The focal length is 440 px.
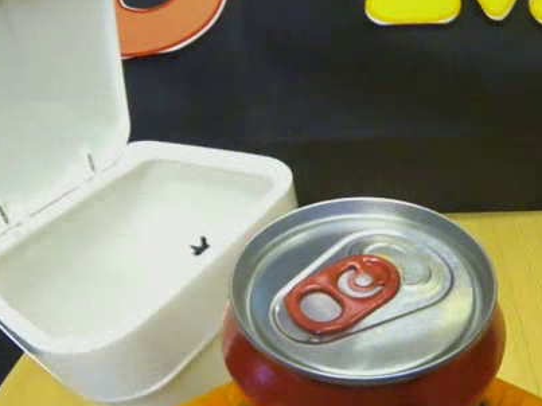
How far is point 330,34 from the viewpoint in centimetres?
47.1

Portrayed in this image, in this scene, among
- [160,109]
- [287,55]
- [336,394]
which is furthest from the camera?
[160,109]

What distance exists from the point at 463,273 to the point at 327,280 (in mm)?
29

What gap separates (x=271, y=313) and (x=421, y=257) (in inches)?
1.41

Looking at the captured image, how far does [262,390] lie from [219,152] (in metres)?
0.250

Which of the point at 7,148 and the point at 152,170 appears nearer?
the point at 7,148

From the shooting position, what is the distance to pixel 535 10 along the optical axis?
1.248 ft

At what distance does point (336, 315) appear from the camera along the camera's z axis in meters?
0.084

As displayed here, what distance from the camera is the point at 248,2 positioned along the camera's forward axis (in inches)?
18.62

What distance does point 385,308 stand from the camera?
0.083m

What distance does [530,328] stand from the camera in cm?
40.5

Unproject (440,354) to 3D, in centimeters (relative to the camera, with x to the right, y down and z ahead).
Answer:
(3.1, 3.4, 7.4)

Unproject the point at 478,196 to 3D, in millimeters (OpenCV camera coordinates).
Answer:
(294, -10, 563)

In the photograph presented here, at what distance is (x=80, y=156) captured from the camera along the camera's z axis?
1.129 feet

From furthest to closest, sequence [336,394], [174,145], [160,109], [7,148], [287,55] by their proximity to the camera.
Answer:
[160,109] → [287,55] → [174,145] → [7,148] → [336,394]

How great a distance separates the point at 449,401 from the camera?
79 millimetres

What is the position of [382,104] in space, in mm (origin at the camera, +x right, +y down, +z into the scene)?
(134, -139, 504)

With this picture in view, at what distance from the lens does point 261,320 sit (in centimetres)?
8.8

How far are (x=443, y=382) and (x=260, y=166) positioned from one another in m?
0.228

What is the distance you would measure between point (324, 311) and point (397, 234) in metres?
0.027

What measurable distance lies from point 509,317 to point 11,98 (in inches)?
21.82

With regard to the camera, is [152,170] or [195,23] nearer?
[152,170]

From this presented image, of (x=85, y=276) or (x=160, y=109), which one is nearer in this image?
(x=85, y=276)
